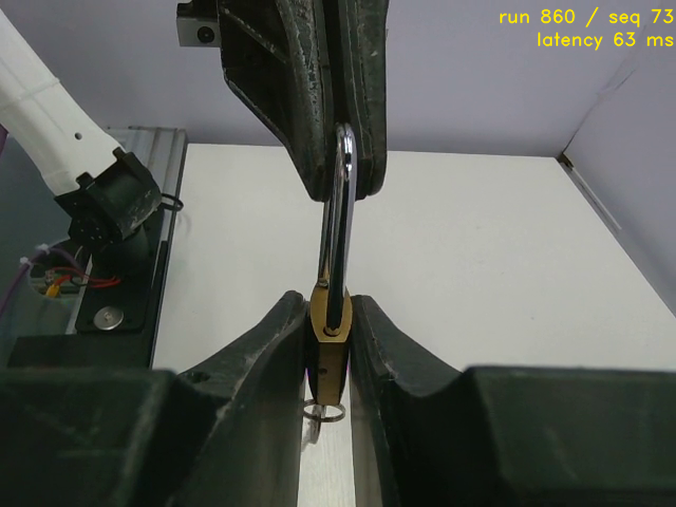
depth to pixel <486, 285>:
57 centimetres
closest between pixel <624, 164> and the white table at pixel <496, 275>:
the white table at pixel <496, 275>
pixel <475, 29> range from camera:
65 centimetres
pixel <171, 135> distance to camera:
69 centimetres
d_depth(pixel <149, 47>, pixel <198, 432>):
58 centimetres
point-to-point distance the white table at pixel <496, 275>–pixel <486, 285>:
3 centimetres
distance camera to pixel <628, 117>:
70 centimetres
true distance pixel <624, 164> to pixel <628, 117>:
8 centimetres
